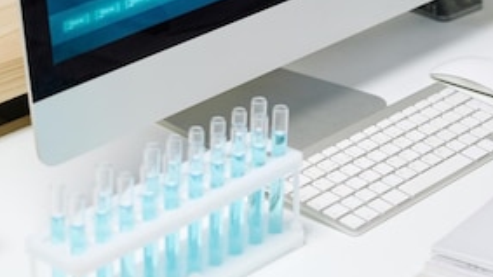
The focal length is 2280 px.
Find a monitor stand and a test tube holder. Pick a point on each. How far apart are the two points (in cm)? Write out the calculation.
Monitor stand: pixel (302, 105), depth ≈ 174.3 cm
Test tube holder: pixel (152, 236), depth ≈ 144.8 cm
Gap across the image ≈ 11.0 cm
Depth gap = 174.3 − 144.8 = 29.5 cm
Straight-line distance = √(gap across the image² + depth gap²) = √(11.0² + 29.5²) = 31.5 cm
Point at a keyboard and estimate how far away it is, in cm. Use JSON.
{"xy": [405, 155], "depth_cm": 166.3}
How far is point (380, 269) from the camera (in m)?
1.538
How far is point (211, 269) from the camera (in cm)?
151.7
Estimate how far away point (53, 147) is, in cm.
149.7
